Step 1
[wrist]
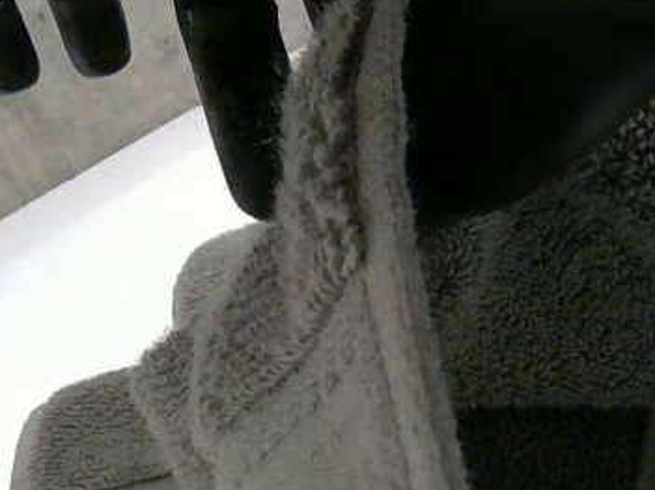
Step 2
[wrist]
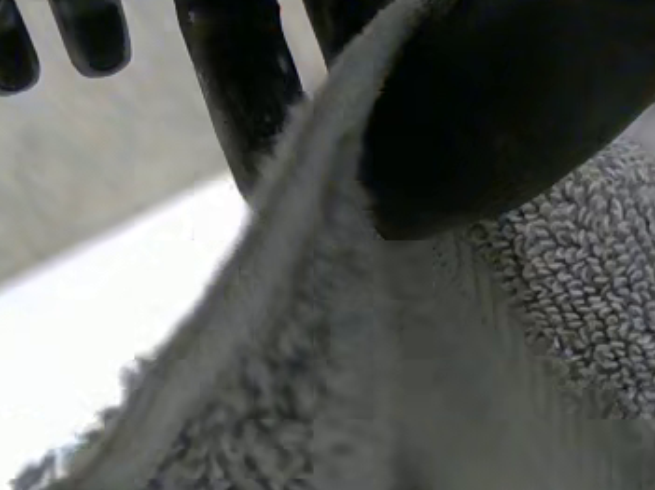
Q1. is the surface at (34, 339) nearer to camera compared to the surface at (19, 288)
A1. Yes

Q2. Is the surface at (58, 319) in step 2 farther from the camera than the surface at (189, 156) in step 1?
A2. No

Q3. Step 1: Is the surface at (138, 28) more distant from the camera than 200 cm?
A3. No

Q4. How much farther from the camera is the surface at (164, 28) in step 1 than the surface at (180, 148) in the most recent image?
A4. 12.9 cm

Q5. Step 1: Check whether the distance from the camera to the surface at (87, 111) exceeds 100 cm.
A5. No

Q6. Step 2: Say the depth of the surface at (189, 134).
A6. ~68.0 cm

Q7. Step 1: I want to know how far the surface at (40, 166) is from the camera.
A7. ~74.0 cm

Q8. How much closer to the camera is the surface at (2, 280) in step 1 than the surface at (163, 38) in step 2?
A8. 9.2 cm

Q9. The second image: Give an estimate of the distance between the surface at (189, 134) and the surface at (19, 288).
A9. ~20.3 cm

